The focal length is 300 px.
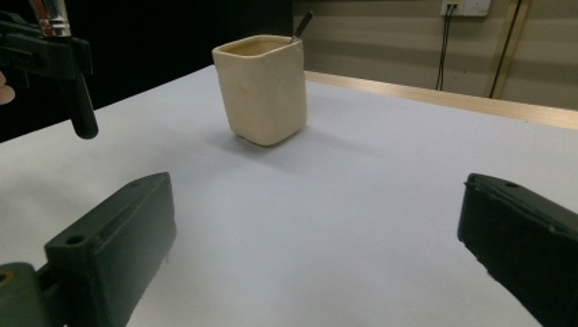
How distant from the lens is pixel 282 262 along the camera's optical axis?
0.716 ft

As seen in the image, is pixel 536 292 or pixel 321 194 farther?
pixel 321 194

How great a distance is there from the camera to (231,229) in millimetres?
250

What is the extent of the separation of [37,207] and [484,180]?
38.5cm

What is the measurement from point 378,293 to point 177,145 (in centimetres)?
29.6

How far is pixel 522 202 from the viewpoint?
0.07 meters

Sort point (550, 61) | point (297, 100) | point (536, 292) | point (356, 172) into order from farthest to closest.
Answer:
1. point (550, 61)
2. point (297, 100)
3. point (356, 172)
4. point (536, 292)

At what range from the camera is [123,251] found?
63mm

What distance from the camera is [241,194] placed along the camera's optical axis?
288 millimetres

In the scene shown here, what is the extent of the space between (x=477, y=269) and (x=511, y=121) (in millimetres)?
233

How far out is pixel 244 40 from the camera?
0.36 metres

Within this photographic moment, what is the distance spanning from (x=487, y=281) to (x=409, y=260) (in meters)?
0.05

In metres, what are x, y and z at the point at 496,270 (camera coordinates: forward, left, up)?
(0.076, -0.054, -0.028)

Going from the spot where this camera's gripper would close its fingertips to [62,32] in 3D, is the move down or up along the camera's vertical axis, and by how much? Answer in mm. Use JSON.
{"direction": "up", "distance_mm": 98}

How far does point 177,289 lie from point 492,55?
4.812ft

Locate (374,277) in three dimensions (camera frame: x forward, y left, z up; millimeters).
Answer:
(200, -58, -78)

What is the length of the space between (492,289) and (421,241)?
5.0 cm

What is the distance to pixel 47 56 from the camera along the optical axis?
197 mm

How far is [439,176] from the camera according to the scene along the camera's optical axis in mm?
279

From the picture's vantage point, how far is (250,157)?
339mm

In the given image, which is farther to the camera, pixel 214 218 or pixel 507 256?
pixel 214 218

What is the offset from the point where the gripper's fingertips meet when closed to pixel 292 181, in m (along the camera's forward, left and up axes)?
(0.182, 0.005, -0.012)

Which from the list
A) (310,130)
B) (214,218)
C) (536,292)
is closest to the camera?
(536,292)

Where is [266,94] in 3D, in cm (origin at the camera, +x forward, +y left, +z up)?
(30.9, 2.3, 7.1)

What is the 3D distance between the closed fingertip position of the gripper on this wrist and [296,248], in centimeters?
12.9

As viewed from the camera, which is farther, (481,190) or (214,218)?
(214,218)

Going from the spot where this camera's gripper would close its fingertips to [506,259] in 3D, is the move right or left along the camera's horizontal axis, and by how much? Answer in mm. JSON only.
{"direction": "right", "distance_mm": 45}
